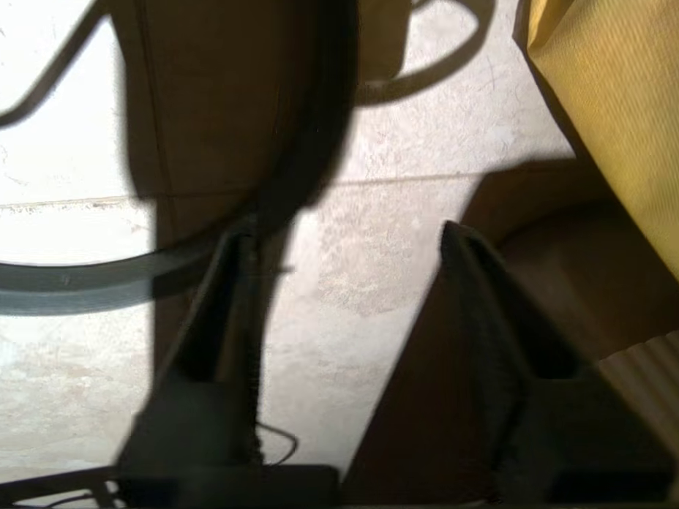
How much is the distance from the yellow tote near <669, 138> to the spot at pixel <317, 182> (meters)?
Approximately 0.154 m.
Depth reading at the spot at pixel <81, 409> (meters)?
Estimated at 0.362 m.
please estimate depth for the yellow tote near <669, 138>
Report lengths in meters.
0.176 m.
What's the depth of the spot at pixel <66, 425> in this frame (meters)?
Estimated at 0.373 m.
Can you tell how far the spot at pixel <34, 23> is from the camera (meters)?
0.164 m from the camera.
